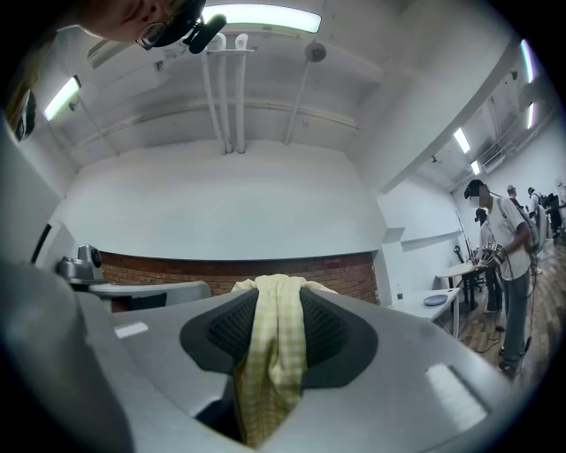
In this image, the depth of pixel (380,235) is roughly 1.416 metres.
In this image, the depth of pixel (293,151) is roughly 1.773 metres.
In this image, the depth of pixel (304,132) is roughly 1.700 metres.
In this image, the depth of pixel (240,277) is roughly 1.199 metres.
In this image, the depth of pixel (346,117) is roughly 1.604 metres.
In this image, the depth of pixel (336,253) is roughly 1.335 metres.
